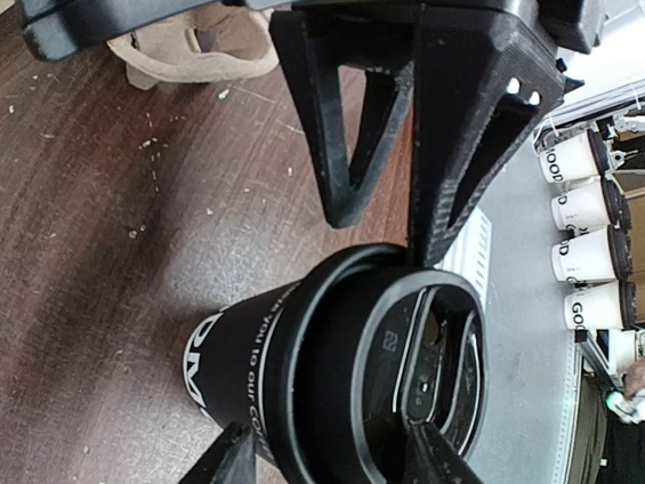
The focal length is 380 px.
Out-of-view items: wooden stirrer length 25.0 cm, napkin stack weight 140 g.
[request] Quick sanity check: the spot at (x=289, y=222) more than 20 in out from the camera? Write 1 for yes and 0 for no.
[reply] 0
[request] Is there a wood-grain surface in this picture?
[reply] Yes, there is
[request] The coffee seen at (x=328, y=380) and the spot at (x=280, y=257): distance?
[reply] About 5.6 in apart.
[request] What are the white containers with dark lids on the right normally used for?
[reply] Holding hot drinks
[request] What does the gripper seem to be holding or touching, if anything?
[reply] It appears to be touching the lid of a black disposable cup.
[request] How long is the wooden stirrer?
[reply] 25.0 cm
